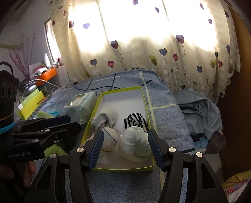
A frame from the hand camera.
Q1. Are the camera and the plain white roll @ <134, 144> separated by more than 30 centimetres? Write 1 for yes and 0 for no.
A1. 0

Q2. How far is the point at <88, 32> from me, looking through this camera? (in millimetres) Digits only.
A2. 467

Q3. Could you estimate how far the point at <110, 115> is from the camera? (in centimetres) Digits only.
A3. 23.7

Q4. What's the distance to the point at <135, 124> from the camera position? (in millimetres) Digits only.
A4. 223

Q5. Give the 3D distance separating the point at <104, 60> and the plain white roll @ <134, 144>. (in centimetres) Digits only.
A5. 58.5

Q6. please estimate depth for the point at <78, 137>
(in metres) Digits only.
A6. 0.248

